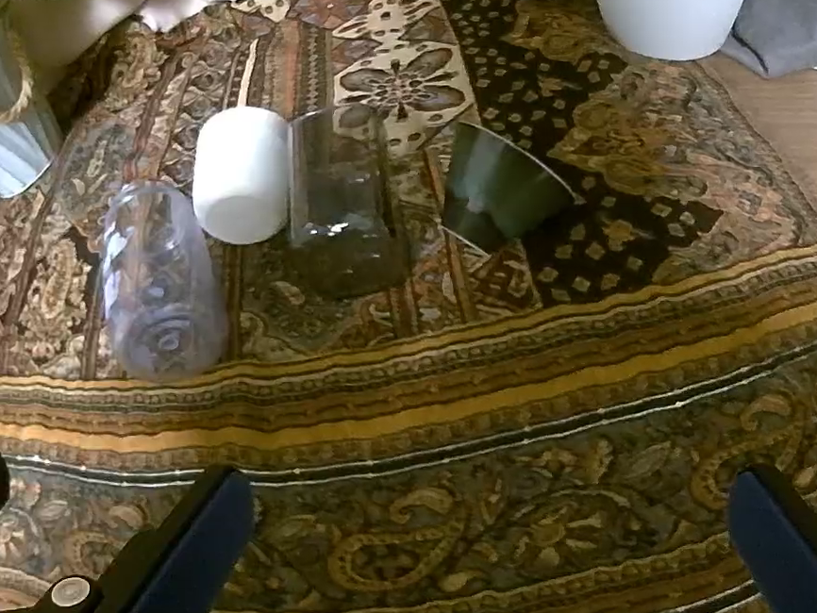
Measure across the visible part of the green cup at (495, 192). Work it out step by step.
Physical size ≈ 5.6 cm
Opposite edges: (464, 242), (522, 150)
Size in the image = sqrt((522 - 464)^2 + (242 - 150)^2) = 109 px
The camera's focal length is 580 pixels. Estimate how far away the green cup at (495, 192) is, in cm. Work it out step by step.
Distance = focal length * physical size / size in the image = 580 * 5.6 / 109 = 29.8 cm
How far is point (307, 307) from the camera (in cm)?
32.1
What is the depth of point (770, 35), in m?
0.378
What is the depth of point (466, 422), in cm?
27.6
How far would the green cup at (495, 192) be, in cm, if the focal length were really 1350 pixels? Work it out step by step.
Distance = focal length * physical size / size in the image = 1350 * 5.6 / 109 = 69.4 cm
